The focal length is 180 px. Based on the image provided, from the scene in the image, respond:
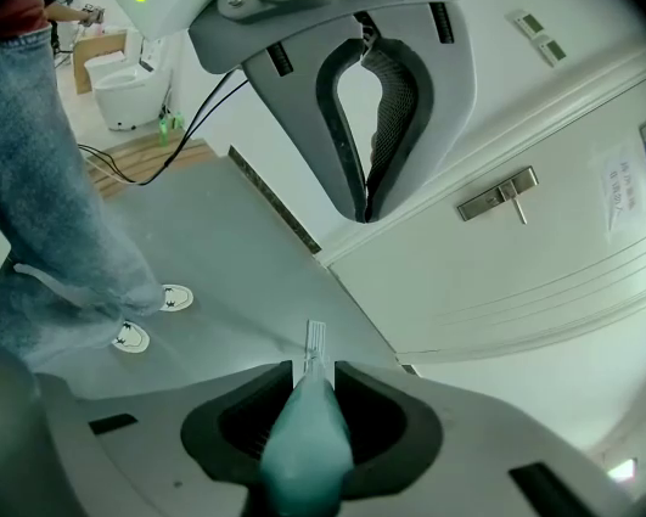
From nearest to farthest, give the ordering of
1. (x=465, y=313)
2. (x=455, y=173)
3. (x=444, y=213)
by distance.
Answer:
(x=455, y=173), (x=444, y=213), (x=465, y=313)

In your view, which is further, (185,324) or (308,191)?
(308,191)

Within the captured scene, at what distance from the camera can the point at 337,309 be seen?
4.238 feet

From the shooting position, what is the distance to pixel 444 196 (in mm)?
744

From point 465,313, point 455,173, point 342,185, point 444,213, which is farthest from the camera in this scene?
point 465,313

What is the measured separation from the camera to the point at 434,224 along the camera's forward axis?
830 mm

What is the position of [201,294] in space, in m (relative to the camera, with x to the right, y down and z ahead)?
(-0.613, 0.181, 0.805)

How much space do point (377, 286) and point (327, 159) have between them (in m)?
1.218

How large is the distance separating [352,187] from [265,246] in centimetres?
111.8

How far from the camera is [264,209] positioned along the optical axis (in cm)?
125.3

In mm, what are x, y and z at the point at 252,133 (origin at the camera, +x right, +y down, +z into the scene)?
(-461, -852, 1058)

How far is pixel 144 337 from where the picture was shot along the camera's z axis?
567 millimetres

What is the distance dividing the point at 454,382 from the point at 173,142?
3.360m

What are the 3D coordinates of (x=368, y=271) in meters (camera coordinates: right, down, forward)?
(0.299, 0.087, 1.203)

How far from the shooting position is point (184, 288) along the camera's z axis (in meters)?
0.755

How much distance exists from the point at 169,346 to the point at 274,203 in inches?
42.94

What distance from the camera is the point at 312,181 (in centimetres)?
106.5

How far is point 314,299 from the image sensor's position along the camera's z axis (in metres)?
1.207

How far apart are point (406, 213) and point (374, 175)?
878mm

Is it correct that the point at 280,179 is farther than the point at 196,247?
Yes

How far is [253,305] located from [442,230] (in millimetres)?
1055

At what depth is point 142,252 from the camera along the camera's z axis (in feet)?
2.260

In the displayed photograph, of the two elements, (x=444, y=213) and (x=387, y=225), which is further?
(x=387, y=225)
